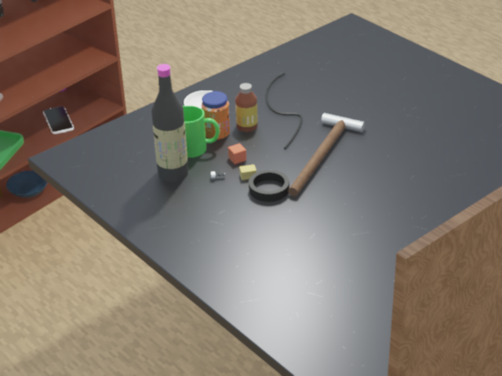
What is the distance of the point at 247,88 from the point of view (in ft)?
8.751

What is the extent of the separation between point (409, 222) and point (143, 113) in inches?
32.10

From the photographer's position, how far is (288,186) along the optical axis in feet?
8.194

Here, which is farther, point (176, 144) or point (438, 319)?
point (176, 144)

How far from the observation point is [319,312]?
2176 millimetres

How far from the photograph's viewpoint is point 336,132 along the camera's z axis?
2.672 m

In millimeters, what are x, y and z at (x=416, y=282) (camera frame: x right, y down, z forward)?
(258, 148, 1637)

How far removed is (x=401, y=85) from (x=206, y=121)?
606 mm

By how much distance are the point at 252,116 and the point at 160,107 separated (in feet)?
1.111

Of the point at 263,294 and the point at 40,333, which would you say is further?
the point at 40,333

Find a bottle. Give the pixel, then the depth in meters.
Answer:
(169, 130), 2.469 meters

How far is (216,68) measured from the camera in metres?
4.302

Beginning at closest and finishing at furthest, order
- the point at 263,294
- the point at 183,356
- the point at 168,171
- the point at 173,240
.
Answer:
the point at 263,294 → the point at 173,240 → the point at 168,171 → the point at 183,356

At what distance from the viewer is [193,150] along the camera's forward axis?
2.631 meters

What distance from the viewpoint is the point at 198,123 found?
2593 mm

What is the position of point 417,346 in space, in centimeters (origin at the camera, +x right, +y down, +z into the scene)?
(27.7, 26.4, 173.9)

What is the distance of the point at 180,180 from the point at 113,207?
7.27 inches

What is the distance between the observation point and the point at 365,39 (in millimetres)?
3107
